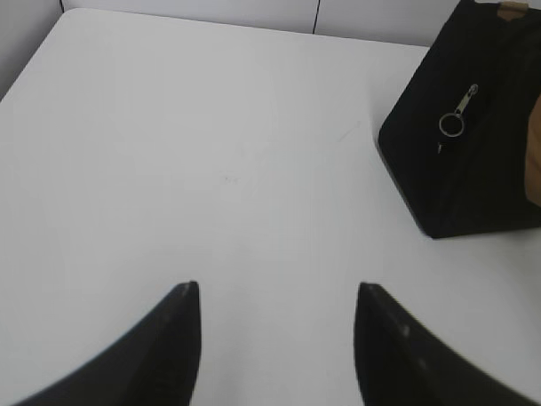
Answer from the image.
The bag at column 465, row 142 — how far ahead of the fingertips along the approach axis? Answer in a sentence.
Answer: The approach depth from the fingertips to the bag at column 465, row 142 is about 11.4 inches.
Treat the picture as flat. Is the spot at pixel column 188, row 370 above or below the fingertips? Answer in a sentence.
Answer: The spot at pixel column 188, row 370 appears below the fingertips in the picture.
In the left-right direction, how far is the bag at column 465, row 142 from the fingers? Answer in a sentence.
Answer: Measured left/right from the fingertips, the bag at column 465, row 142 sits 6.8 inches right.
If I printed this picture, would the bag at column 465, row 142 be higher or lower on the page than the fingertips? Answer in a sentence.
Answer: In the picture, the bag at column 465, row 142 appears higher than the fingertips.
